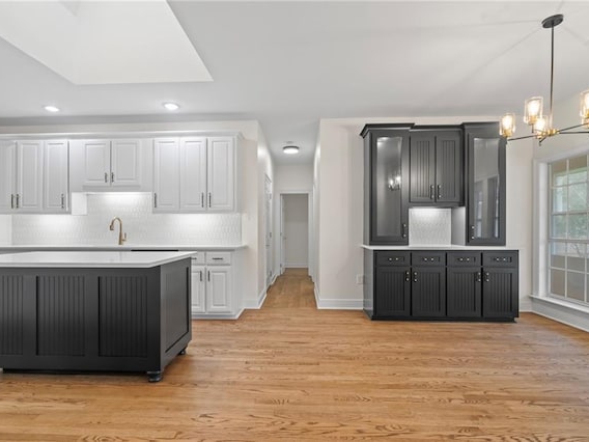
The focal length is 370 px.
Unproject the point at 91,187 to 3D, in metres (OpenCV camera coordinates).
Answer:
(-2.63, -0.44, 4.71)

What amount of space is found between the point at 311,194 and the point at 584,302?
17.0 ft

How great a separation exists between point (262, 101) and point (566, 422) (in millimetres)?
3943

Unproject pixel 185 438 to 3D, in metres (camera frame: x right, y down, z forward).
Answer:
(-0.62, 1.23, 2.07)

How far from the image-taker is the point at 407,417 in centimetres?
230

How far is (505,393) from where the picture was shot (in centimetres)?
259

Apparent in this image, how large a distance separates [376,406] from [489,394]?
832mm

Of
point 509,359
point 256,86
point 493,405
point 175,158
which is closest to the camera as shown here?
point 493,405

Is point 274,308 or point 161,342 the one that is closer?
point 161,342

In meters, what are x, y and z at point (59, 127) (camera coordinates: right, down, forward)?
(-3.35, -1.34, 5.17)

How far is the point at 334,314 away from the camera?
186 inches

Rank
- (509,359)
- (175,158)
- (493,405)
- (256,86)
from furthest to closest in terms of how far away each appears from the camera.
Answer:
(175,158) > (256,86) > (509,359) > (493,405)

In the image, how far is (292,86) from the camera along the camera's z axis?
394cm

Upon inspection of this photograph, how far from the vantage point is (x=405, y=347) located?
3519 mm

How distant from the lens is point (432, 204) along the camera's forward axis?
475 centimetres

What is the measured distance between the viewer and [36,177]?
4.73 m

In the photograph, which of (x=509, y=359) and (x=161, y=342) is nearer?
(x=161, y=342)

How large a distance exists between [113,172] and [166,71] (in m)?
1.67

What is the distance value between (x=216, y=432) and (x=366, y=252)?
3.16 meters

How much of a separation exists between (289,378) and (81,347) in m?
1.60

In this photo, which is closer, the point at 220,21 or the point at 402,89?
the point at 220,21

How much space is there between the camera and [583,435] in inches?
84.5

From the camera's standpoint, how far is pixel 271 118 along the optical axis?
500cm
